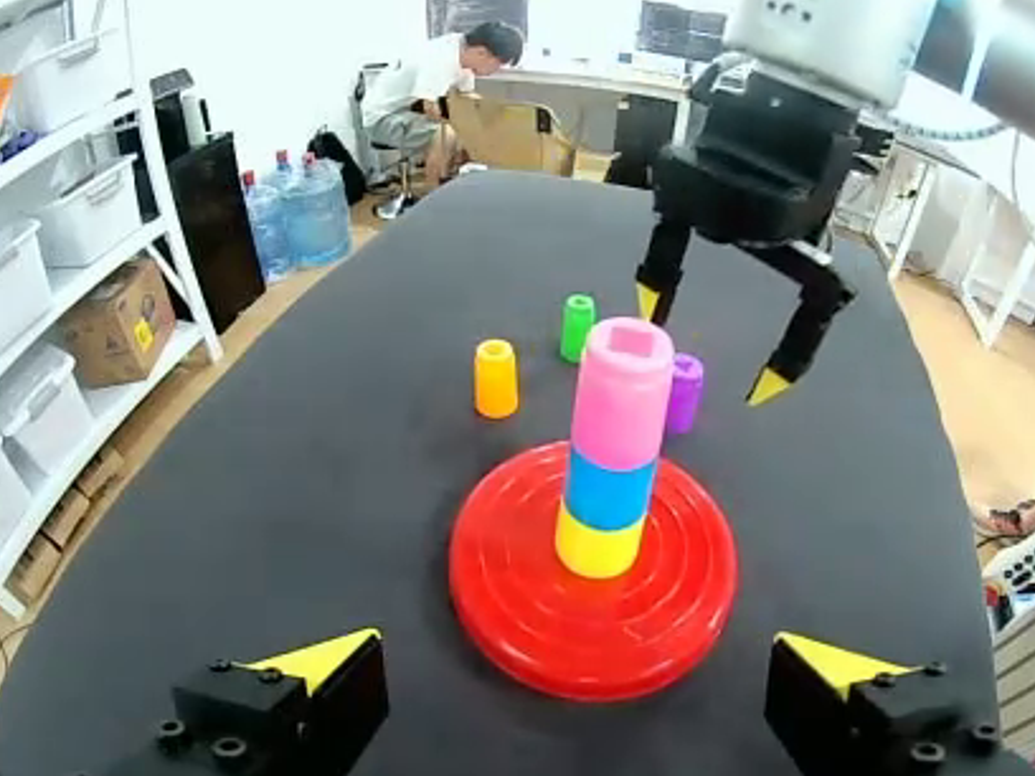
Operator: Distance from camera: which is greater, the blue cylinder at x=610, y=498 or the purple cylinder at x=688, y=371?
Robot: the purple cylinder
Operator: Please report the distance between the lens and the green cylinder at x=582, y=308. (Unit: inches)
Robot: around 16.7 inches
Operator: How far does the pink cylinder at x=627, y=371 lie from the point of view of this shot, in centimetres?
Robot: around 19.9 centimetres
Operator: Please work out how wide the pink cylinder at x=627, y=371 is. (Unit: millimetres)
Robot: around 37 millimetres
